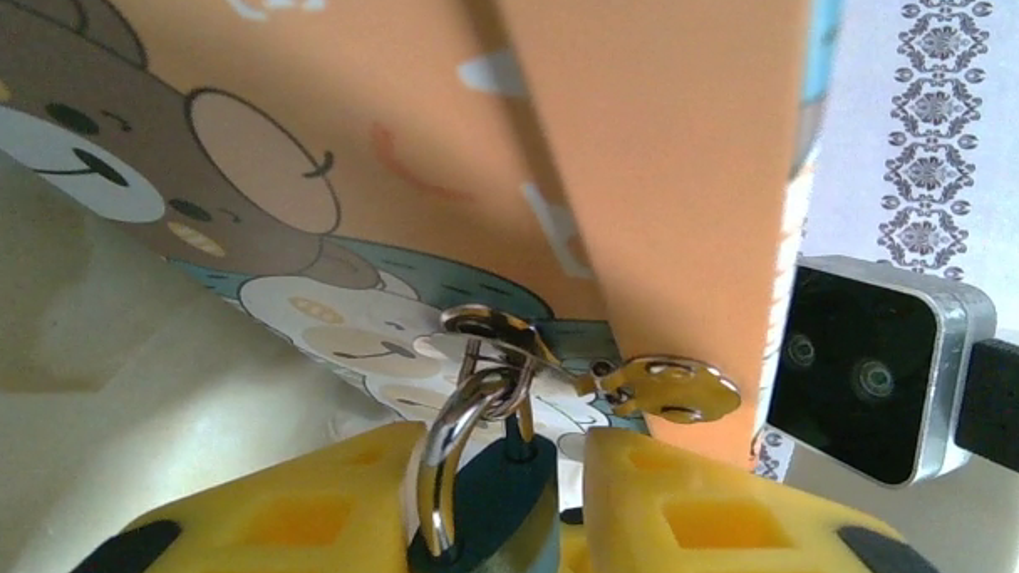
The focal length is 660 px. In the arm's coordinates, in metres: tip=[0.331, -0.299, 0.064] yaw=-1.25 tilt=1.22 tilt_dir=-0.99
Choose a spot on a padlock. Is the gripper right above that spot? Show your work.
Padlock: at (485, 547)
Where the gripper would land: (239, 398)
Gap right in the image ≈ -0.021 m (as if seen from straight overhead; perspective puts the point's pixel right of the landing spot)
Gap up in the image ≈ 0.002 m
Image right, in the arm's axes = (cos(yaw), sin(yaw)) = (cos(-1.25), sin(-1.25)) = (0.315, -0.949)
Image up, in the arm's axes = (-sin(yaw), cos(yaw)) = (0.949, 0.315)
Move = gap right × image right + gap up × image up = -0.021 × (0.315, -0.949) + 0.002 × (0.949, 0.315) = (-0.005, 0.021) m
New position = tip + move = (0.331, -0.299) + (-0.005, 0.021) = (0.326, -0.278) m
Length of the move = √((-0.005)² + 0.021²) = 0.022 m
Lined up (within 0.02 m)? 0.022 ≥ 0.02, so no
